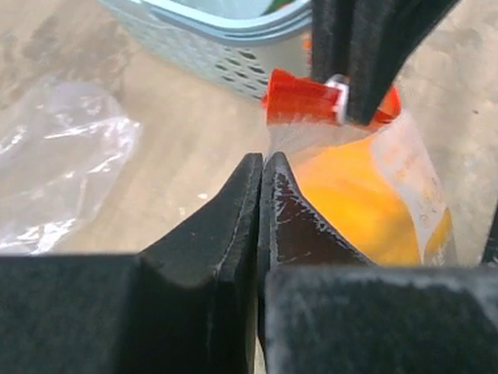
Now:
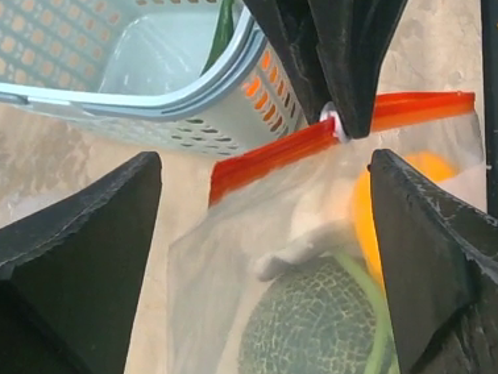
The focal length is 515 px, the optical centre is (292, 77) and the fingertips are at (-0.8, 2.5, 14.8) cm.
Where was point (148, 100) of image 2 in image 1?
[213, 20]
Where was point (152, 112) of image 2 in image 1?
[214, 31]
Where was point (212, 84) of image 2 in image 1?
[275, 25]
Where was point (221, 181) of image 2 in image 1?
[278, 95]
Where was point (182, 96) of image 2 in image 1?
[244, 26]
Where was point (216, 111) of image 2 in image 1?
[271, 51]
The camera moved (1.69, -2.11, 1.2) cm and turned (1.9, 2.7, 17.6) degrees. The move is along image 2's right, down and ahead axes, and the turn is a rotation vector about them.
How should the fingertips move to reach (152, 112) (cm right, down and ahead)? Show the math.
Match in image 1: (214, 31)
Lens distortion: small
With the camera's turn undone = (214, 31) rotated by (-1.9, -2.7, -17.6) degrees = (182, 77)
Parallax in y = 77 - 112 = -35 px
Pixels from centre = 77 - 77 = 0 px
Depth = (focal length × move down - pixels from centre × move ahead) / parallax = (515 × (-2.11) - 0 × 1.2) / (-35) = (-1086.65 - 0) / (-35) = -1086.65 / (-35) = 31.0 cm
Right of the camera = (x - centre x) × depth / focal length = (152 - 292) × 31.0 / 515 = -8.4 cm
Down from the camera = (y - centre y) × depth / focal length = (112 - 77) × 31.0 / 515 = 2.1 cm
Offset = (right, down, depth) - fingertips = (-8.4, 2.1, 31.0) - (-0.8, 2.5, 14.8) = (-7.6, -0.4, 16.2) cm
Is that point where the fingertips would close? no
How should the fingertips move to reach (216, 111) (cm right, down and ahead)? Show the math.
Match in image 1: (271, 51)
Lens distortion: small
With the camera's turn undone = (271, 51) rotated by (-1.9, -2.7, -17.6) degrees = (243, 79)
Parallax in y = 79 - 111 = -32 px
Pixels from centre = 79 - 77 = 2 px
Depth = (focal length × move down - pixels from centre × move ahead) / parallax = (515 × (-2.11) - 2 × 1.2) / (-32) = (-1086.65 - 2.4) / (-32) = -1089.05 / (-32) = 34.0 cm
Right of the camera = (x - centre x) × depth / focal length = (216 - 292) × 34.0 / 515 = -5.0 cm
Down from the camera = (y - centre y) × depth / focal length = (111 - 77) × 34.0 / 515 = 2.2 cm
Offset = (right, down, depth) - fingertips = (-5.0, 2.2, 34.0) - (-0.8, 2.5, 14.8) = (-4.2, -0.3, 19.2) cm
Is that point where the fingertips would close? no
